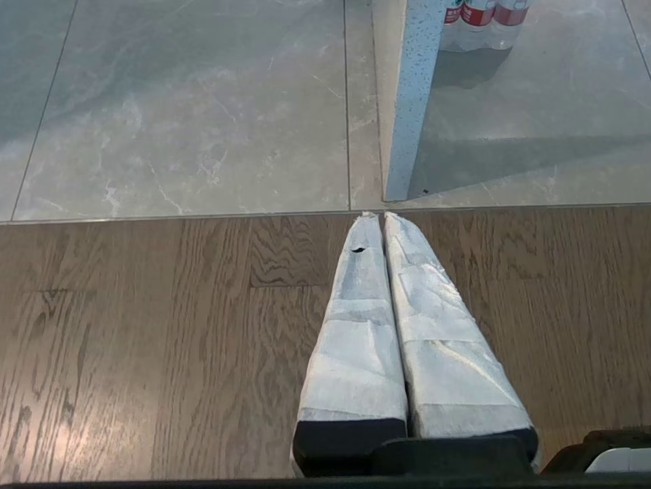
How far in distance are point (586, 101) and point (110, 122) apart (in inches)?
36.83

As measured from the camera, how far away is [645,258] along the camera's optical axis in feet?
2.342

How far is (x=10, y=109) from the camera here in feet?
2.999

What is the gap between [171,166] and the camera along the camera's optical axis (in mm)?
836

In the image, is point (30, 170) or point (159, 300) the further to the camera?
point (30, 170)

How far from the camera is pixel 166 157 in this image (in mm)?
845

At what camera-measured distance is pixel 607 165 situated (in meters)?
0.787

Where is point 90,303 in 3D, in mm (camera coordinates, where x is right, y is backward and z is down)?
(-387, -738, 99)

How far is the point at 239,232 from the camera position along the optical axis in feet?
2.538

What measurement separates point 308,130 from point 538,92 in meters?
0.459

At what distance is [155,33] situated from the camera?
98.1cm

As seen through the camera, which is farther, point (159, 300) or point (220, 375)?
point (159, 300)

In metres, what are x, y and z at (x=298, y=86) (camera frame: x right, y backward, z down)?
(-0.056, -0.900, -0.318)

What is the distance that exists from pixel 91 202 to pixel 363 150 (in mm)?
506

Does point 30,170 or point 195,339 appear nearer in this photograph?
point 195,339

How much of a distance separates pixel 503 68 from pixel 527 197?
0.984 ft

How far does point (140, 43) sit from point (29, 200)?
1.330 feet

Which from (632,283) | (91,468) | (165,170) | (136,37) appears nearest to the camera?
(91,468)

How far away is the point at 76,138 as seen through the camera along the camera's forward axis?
873mm

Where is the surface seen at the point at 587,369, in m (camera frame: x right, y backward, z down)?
(0.399, -0.652, 0.191)

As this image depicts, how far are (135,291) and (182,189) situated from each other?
200 millimetres

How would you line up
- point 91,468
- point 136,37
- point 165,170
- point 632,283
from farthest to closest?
point 136,37
point 165,170
point 632,283
point 91,468

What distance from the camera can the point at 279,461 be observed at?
627 millimetres
